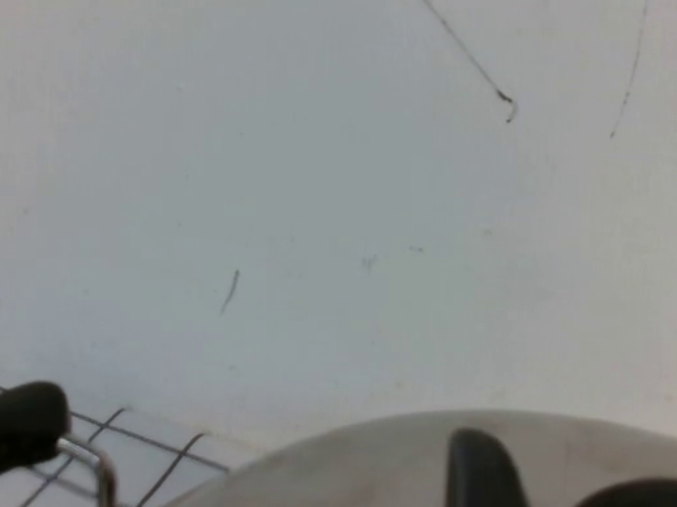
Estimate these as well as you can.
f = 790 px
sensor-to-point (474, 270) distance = 32.3 cm.
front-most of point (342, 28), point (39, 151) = Point (342, 28).
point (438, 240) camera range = 32.3 cm.
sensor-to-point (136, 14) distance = 32.6 cm.
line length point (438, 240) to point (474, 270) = 1.9 cm.
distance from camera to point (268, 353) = 37.5 cm.
